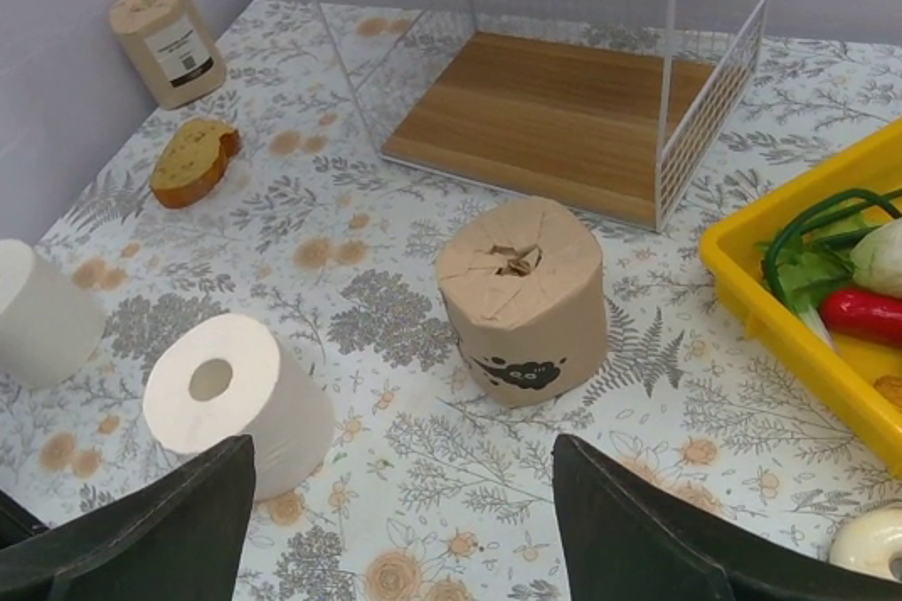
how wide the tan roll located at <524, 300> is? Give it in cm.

Around 10.0 cm.

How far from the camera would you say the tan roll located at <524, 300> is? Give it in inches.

Around 16.2 in.

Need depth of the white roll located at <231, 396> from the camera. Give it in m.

Around 0.454 m.

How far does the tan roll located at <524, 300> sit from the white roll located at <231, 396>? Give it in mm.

Around 207 mm.

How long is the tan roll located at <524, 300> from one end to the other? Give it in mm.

Around 141 mm.

